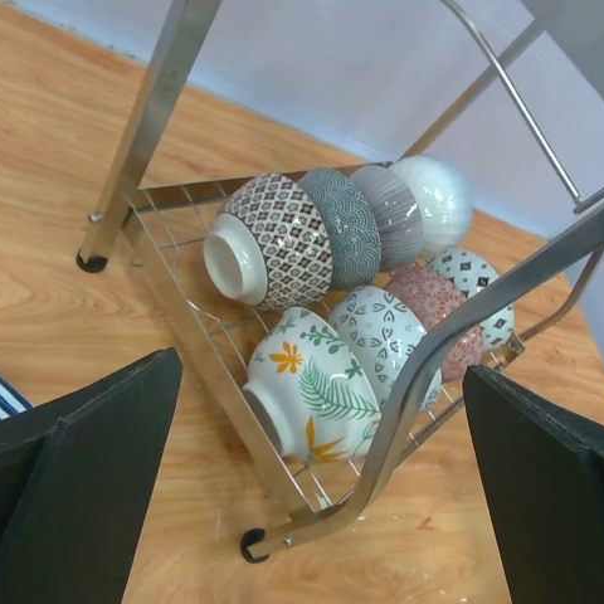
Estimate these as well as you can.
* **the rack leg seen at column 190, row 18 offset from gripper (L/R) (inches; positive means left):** +2.7
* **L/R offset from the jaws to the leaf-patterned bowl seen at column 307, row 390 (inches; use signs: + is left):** +0.4
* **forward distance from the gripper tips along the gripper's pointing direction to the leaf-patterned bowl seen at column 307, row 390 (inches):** 2.8
